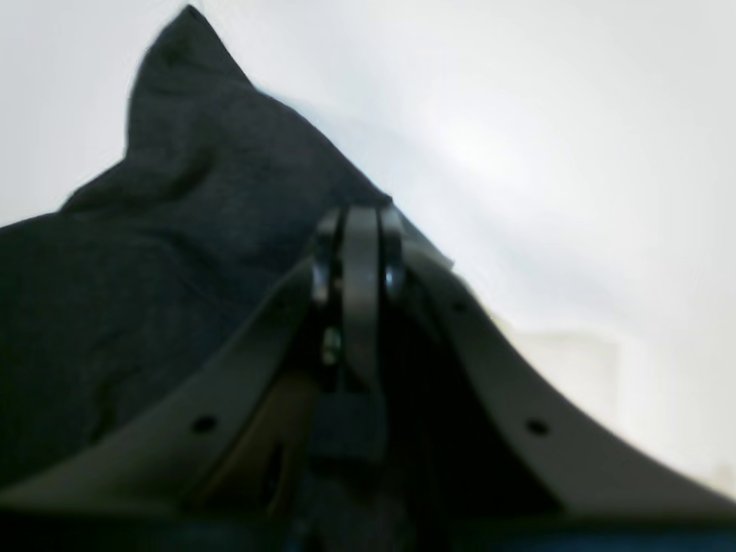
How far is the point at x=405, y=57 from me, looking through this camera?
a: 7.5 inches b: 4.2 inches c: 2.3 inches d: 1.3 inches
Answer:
a
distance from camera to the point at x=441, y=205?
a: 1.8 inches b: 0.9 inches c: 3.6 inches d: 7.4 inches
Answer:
d
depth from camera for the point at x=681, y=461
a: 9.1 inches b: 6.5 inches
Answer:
b
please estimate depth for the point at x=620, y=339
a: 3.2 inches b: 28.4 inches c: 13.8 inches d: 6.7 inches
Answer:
d
